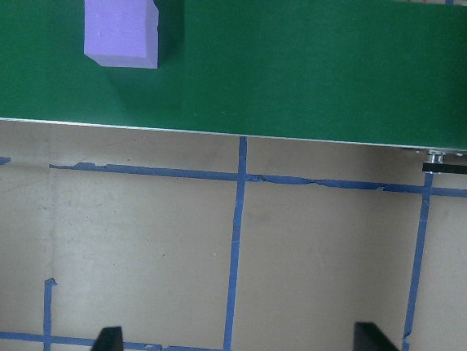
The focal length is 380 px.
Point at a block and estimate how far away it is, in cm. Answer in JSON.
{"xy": [122, 32], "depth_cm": 35.0}
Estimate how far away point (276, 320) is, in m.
0.513
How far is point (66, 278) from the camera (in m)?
0.515
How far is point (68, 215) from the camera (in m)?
0.506
